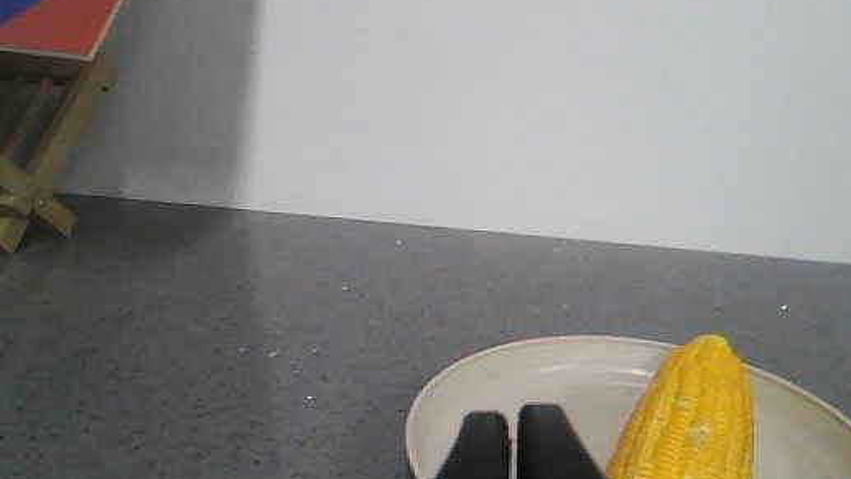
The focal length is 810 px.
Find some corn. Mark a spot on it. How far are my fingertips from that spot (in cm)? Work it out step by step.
Where the fingertips would meet: at (511, 462), depth: about 12.0 cm
Corn: at (682, 463), depth: about 31.4 cm
Ahead = object depth - fingertip depth = 31.4 - 12.0 = 19.4 cm
Right of the fingertips: about 6.6 cm
Down from the fingertips: about 4.8 cm
Straight-line distance = sqrt(ahead^2 + right^2 + down^2) = sqrt(19.4^2 + 6.6^2 + 4.8^2) = 21.0 cm
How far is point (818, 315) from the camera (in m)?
0.576
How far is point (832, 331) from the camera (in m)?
0.557
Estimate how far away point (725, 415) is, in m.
0.344
